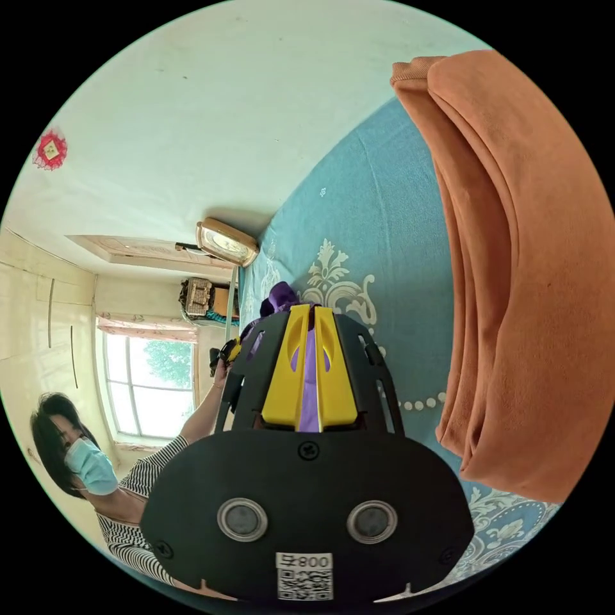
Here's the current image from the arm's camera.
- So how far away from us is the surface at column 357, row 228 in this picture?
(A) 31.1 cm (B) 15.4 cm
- (A)
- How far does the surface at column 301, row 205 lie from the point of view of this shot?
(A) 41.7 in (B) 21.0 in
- (B)
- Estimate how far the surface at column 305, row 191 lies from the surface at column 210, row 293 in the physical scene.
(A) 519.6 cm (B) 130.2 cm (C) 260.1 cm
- (C)
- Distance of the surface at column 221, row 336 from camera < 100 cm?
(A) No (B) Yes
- (A)
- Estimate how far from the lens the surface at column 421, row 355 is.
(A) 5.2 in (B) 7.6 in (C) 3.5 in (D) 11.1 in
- (B)
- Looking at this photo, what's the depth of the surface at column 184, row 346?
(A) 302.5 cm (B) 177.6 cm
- (A)
